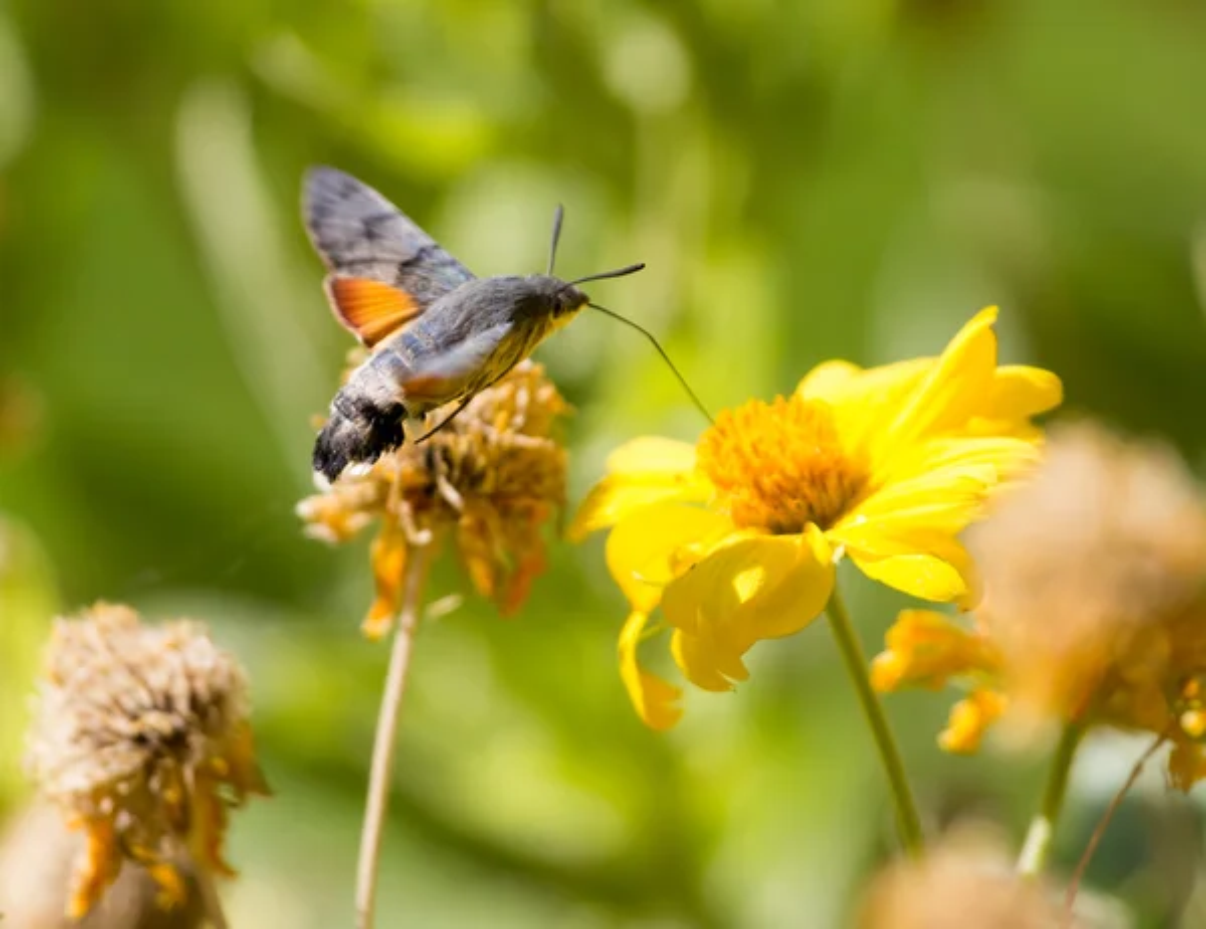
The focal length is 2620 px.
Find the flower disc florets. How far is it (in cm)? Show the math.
Position in the image: (780, 465)
Edges: (700, 441), (863, 487)
Apparent size = sqrt((863 - 700)^2 + (487 - 441)^2) = 169 px
Real size: about 1.8 cm
Distance from the camera = focal length * real size / apparent size = 2620 * 1.8 / 169 = 27.9 cm
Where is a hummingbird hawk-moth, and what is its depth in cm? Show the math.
Position in the image: (415, 316)
Edges: (302, 196), (483, 389)
Apparent size = sqrt((483 - 302)^2 + (389 - 196)^2) = 265 px
Real size: about 2.7 cm
Distance from the camera = focal length * real size / apparent size = 2620 * 2.7 / 265 = 26.7 cm
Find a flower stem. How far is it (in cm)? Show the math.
Position in the image: (877, 724)
Edges: (835, 588), (919, 853)
Apparent size = sqrt((919 - 835)^2 + (853 - 588)^2) = 278 px
Real size: about 2.6 cm
Distance from the camera = focal length * real size / apparent size = 2620 * 2.6 / 278 = 24.5 cm
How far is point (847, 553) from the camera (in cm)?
25.6
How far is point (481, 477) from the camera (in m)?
0.28
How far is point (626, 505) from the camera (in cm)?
27.0
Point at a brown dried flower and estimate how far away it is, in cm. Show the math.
Position in the image: (139, 745)
Edges: (127, 608), (167, 901)
Apparent size = sqrt((167 - 127)^2 + (901 - 608)^2) = 296 px
Real size: about 3.0 cm
Distance from the camera = focal length * real size / apparent size = 2620 * 3.0 / 296 = 26.6 cm
